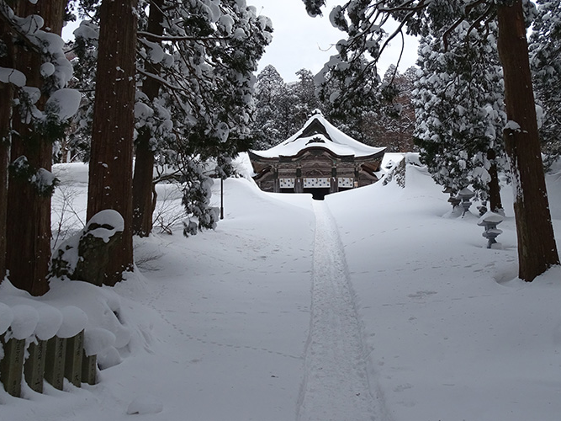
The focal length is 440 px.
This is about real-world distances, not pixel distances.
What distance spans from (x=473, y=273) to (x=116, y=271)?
19.0 feet

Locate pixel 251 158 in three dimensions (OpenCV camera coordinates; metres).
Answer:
(-1.96, -3.51, 30.12)

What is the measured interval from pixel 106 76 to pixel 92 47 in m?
3.31

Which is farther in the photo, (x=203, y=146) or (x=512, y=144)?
(x=203, y=146)

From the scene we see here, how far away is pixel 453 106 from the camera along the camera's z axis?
1126 cm

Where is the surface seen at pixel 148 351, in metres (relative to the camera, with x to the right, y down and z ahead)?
(-1.37, 1.47, 4.71)

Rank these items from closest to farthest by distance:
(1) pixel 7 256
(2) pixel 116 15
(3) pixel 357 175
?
(1) pixel 7 256
(2) pixel 116 15
(3) pixel 357 175

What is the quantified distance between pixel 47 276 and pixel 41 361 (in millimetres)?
1976

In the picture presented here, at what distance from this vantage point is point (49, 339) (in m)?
3.47

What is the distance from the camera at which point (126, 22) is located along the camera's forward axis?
20.4 feet

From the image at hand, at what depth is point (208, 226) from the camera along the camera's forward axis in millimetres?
9798

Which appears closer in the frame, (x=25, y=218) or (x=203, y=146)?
(x=25, y=218)

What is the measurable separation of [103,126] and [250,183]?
20.1 m

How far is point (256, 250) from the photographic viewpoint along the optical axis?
11594mm

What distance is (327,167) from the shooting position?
30.8 m

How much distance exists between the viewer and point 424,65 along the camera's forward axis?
17.6 m

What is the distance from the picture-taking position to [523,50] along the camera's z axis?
6926 mm

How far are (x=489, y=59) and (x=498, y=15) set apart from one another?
5.88m

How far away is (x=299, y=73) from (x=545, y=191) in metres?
40.3

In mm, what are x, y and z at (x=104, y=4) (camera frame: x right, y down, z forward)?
(-2401, -2823, 6218)

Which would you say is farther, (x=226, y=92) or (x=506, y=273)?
(x=226, y=92)

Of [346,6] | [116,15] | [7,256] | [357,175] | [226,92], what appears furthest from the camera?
[357,175]

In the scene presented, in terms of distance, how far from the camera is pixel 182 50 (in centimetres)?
943
